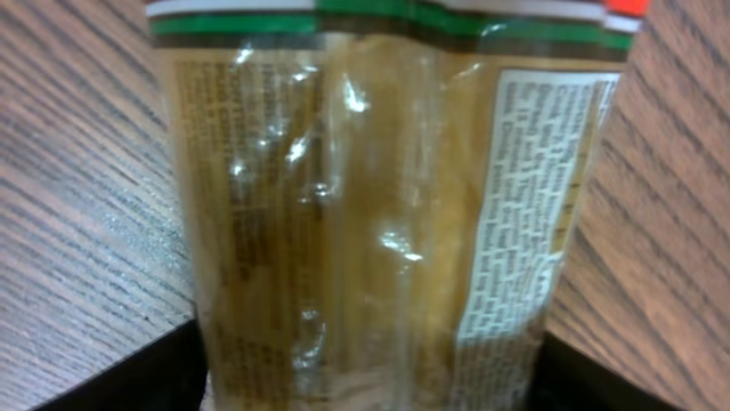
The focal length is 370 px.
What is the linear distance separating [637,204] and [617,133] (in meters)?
0.021

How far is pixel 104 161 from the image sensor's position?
79mm

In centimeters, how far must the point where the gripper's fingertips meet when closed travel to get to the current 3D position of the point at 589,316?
6.6

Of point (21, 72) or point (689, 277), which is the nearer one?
point (21, 72)

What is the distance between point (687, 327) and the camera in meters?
0.110

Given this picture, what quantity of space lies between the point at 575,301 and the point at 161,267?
110 mm

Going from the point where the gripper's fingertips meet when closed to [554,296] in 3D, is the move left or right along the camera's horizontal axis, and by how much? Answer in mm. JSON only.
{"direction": "right", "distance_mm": 53}

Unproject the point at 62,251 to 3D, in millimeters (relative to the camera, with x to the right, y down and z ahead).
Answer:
(-70, 11, 86)

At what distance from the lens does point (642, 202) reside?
9.3 centimetres

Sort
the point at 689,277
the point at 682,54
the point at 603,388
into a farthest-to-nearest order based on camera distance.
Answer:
the point at 689,277, the point at 682,54, the point at 603,388

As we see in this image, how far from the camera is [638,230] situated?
0.314 ft

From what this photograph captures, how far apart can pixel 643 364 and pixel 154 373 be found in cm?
13.6

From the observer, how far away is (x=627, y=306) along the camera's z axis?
4.13 inches

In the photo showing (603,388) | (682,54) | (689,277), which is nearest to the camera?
(603,388)

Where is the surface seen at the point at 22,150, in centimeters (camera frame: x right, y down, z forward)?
(-7.1, -1.1, 7.7)

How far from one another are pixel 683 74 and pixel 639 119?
0.012 metres

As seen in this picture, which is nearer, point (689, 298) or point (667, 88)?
point (667, 88)

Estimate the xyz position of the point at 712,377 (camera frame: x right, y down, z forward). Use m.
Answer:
(0.113, 0.056, 0.118)

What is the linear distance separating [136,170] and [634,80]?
0.112m

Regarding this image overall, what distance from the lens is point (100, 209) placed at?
8.3cm

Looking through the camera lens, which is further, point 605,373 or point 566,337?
point 566,337

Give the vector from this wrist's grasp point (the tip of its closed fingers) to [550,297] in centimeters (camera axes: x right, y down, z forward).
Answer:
(5.2, -0.9, 0.6)

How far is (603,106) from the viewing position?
0.082 m

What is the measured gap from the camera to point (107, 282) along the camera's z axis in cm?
9.0

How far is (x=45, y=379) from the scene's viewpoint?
0.323 ft
